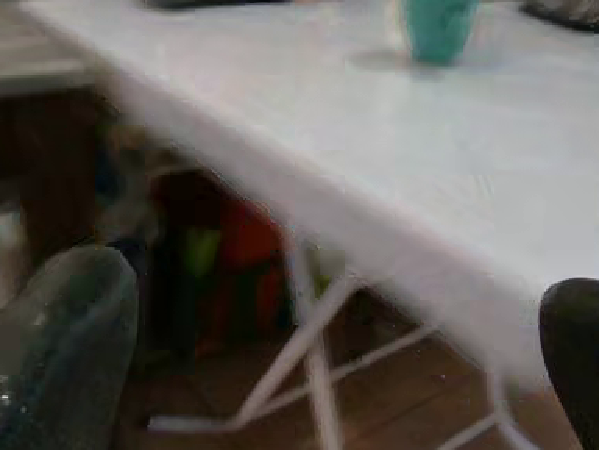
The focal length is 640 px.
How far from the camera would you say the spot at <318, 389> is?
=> About 31.0 in.
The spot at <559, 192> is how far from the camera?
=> That's 13.9 in.
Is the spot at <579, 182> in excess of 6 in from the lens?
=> yep
